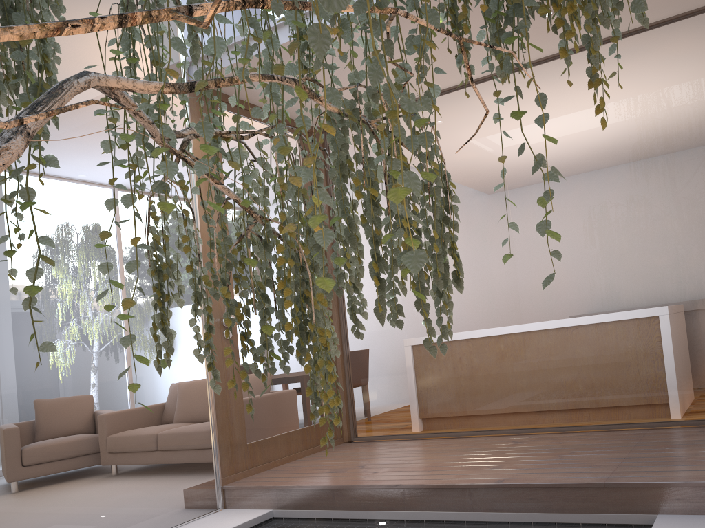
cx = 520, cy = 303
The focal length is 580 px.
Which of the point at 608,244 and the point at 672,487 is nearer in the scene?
the point at 672,487

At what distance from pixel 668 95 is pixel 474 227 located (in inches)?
59.0

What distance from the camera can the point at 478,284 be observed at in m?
4.02

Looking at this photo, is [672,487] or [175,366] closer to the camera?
[672,487]

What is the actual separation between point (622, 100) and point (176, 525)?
139 inches

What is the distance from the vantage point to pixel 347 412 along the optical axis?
4436 mm

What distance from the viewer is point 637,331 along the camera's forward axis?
359 centimetres

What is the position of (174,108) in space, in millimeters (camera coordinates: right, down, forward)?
(-2040, -1155, 3427)

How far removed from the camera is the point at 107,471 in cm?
286

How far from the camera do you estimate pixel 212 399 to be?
3.43 m

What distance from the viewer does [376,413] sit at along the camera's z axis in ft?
14.3

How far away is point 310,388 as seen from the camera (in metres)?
1.33

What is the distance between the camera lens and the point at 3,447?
8.16 feet

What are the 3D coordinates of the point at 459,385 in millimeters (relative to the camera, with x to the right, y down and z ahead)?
(-383, 581, 4082)

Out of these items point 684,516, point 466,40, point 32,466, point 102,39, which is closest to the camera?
point 466,40

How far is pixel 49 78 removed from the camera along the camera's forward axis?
127 centimetres

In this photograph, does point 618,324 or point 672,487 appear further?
point 618,324

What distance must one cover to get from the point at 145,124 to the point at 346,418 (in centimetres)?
363

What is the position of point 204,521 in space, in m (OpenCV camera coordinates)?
(-1.70, 1.21, 3.20)

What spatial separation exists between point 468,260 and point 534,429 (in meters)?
1.25

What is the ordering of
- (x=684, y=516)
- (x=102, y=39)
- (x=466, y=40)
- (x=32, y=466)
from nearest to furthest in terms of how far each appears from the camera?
(x=466, y=40)
(x=684, y=516)
(x=32, y=466)
(x=102, y=39)

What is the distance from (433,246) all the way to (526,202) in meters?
2.83

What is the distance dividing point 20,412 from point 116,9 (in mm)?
2183
